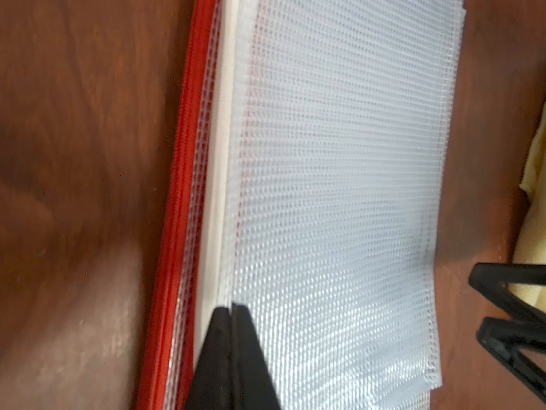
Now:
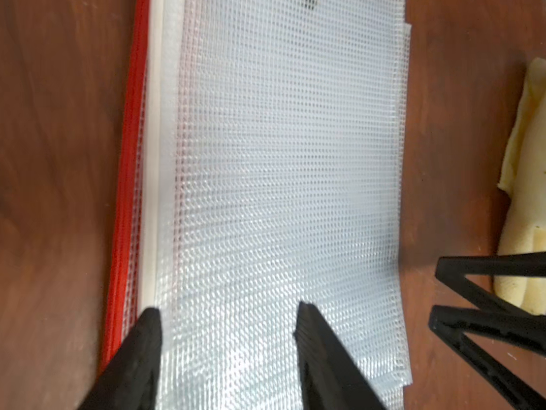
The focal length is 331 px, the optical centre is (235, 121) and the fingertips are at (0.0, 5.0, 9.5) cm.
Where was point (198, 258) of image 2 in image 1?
[257, 255]
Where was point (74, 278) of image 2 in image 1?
[114, 273]
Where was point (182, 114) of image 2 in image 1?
[252, 87]
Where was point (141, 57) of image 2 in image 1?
[207, 14]
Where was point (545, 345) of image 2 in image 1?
out of view
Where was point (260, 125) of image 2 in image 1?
[323, 108]
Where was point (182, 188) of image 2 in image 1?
[247, 175]
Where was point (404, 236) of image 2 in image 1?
[439, 235]
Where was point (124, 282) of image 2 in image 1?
[178, 281]
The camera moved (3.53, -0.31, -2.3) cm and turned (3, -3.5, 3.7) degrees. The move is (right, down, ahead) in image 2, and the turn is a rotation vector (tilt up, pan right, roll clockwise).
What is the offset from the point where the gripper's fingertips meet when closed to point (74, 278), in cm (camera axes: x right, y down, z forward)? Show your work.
Match in image 1: (114, 273)
Lens distortion: small
Corrected for the turn = (114, 273) rotated by (-3, 3.5, -3.7) degrees = (144, 298)
Shift in x = 144 - 74 = 70 px
Pixels from centre = 144 - 235 = -91 px
Depth = (focal length * move right - pixels from centre * move ahead) / shift = (331 * 3.53 - (-91) * (-2.3)) / 70 = (1168.43 - 209.3) / 70 = 959.13 / 70 = 13.7 cm
Right of the camera ~ -6.7 cm
Down from the camera ~ 6.1 cm
From the fingertips = (right, down, depth) - fingertips = (-6.7, 6.1, 13.7) - (0.0, 5.0, 9.5) = (-6.7, 1.1, 4.2) cm
Between the fingers? no
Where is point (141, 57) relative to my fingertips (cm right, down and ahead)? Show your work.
Match in image 1: (207, 14)
Lens distortion: small
Corrected for the turn = (207, 14) rotated by (-3, 3.5, -3.7) degrees = (221, 35)
Shift in x = 221 - 141 = 80 px
Pixels from centre = 221 - 235 = -14 px
Depth = (focal length * move right - pixels from centre * move ahead) / shift = (331 * 3.53 - (-14) * (-2.3)) / 80 = (1168.43 - 32.2) / 80 = 1136.23 / 80 = 14.2 cm
Right of the camera ~ -4.1 cm
Down from the camera ~ -2.6 cm
From the fingertips = (right, down, depth) - fingertips = (-4.1, -2.6, 14.2) - (0.0, 5.0, 9.5) = (-4.1, -7.6, 4.7) cm
Between the fingers? no
